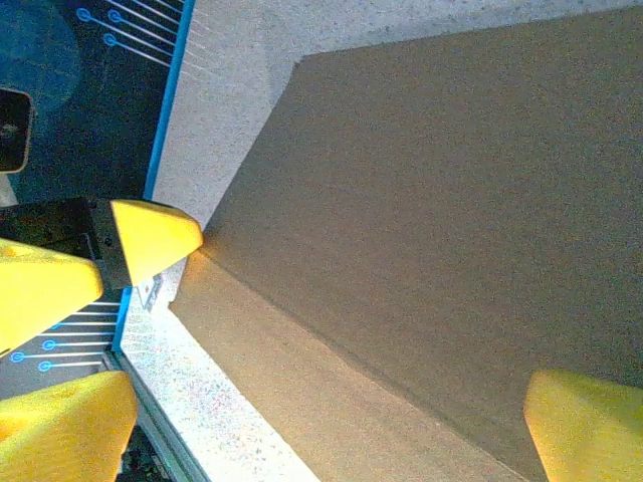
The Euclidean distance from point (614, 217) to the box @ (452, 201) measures 5.2 cm.
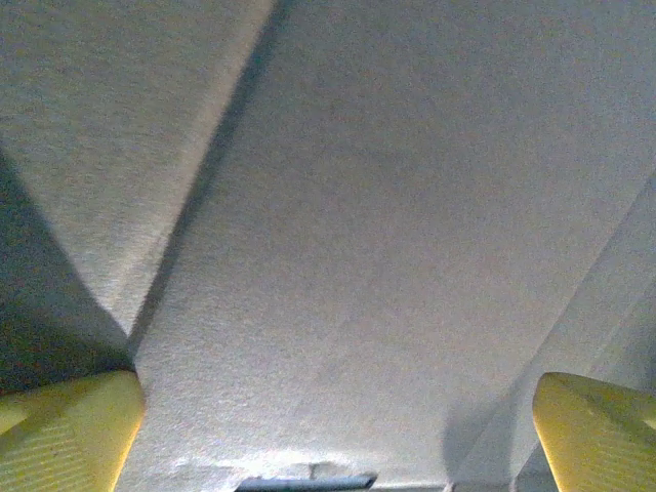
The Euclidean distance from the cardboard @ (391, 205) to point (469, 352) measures 7.4 cm.
